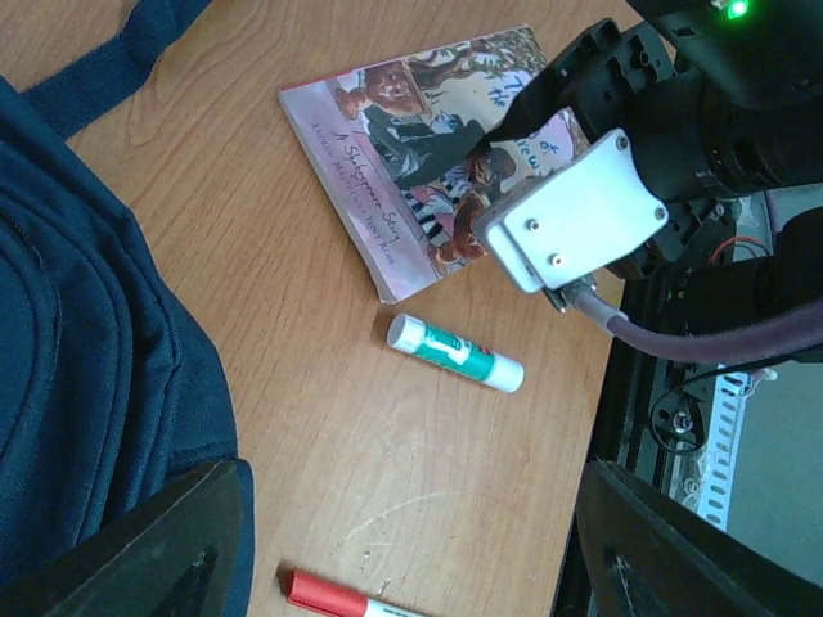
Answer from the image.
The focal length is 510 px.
To pick up the green-and-white glue stick, how wide is it across? Use cm. Just the number.

1.8

The book — depth? Use cm. Just the number.

29.3

How far is the red marker @ (337, 598) to the green-and-white glue stick @ (455, 351)? Use cm. Just the number.

13.5

At what distance from the camera does the green-and-white glue stick appear? Use cm. Just the number.

27.5

Say the depth of the red marker. Use cm. Just the number.

23.9

